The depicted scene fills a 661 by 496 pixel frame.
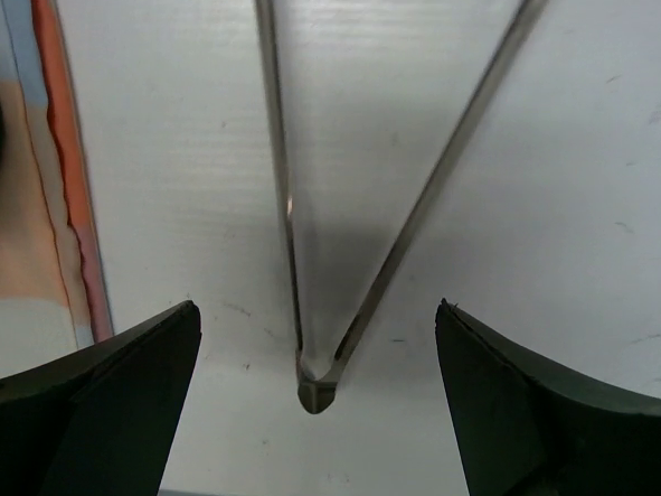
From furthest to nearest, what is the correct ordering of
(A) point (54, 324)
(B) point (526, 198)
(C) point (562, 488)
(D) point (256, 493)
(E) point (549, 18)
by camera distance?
(D) point (256, 493), (A) point (54, 324), (B) point (526, 198), (E) point (549, 18), (C) point (562, 488)

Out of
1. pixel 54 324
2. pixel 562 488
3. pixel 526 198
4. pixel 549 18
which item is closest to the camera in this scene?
pixel 562 488

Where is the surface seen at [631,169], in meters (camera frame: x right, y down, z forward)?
(0.130, -0.034, 0.187)

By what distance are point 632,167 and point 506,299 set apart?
79mm

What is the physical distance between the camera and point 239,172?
19.7 cm

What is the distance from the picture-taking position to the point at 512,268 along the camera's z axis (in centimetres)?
20.8

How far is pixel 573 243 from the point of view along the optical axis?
0.660ft

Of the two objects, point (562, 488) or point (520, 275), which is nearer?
point (562, 488)

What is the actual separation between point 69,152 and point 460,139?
170 millimetres

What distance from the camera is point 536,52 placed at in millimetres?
173

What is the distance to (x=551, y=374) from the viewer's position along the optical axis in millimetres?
85

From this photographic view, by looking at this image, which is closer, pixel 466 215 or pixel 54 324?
pixel 466 215

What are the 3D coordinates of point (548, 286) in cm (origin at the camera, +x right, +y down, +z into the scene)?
(10.6, 1.9, 21.0)

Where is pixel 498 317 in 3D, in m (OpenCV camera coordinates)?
(0.085, 0.035, 0.219)

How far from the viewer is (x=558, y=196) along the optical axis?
0.193 metres

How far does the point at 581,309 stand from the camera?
0.702 feet

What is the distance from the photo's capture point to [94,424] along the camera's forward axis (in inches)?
3.29

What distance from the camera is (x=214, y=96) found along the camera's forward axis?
0.608 feet

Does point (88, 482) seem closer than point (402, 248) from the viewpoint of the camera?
Yes

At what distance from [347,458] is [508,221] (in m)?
0.169

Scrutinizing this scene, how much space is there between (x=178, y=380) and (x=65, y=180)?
0.124 meters

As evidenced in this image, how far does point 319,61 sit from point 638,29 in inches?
4.85

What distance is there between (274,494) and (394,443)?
0.088 meters
